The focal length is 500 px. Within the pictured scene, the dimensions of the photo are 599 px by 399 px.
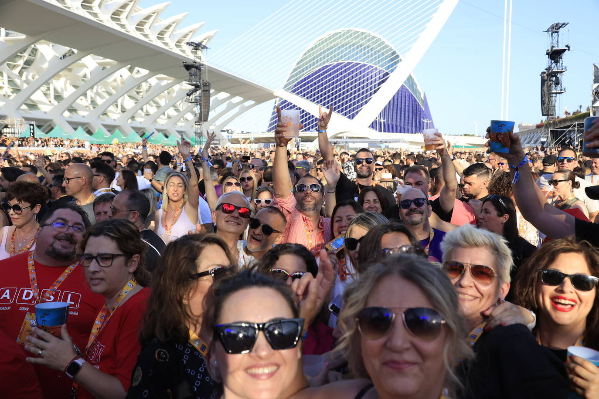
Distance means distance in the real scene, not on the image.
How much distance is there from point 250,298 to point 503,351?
85cm

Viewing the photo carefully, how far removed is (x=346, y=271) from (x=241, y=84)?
52750 mm

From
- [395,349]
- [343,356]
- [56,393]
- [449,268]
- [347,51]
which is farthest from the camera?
[347,51]

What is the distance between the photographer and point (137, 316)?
2357 millimetres

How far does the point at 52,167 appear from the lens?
31.0 feet

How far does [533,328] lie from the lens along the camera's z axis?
6.84 ft

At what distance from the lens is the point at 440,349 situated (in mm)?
1438

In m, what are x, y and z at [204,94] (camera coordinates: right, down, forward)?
(-5.13, -5.70, 26.86)

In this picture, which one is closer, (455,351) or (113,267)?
(455,351)

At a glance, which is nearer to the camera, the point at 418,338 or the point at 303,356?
the point at 418,338

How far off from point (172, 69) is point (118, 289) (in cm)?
4579

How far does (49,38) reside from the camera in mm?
31953

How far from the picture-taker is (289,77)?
73.8 meters

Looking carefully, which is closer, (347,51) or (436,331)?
(436,331)

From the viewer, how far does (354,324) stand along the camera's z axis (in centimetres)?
156

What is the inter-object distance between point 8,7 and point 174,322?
30.5 m

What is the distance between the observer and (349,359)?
1634mm

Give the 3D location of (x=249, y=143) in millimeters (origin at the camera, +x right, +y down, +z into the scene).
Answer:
(-6687, -7381, 65938)

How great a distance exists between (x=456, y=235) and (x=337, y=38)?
234 ft

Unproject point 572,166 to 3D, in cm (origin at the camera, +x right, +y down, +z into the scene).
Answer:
(374, -46, 680)

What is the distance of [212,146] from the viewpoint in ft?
138

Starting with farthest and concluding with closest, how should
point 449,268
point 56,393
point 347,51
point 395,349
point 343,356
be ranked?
point 347,51 > point 56,393 > point 449,268 > point 343,356 > point 395,349

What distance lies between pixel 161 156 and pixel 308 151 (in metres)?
24.3
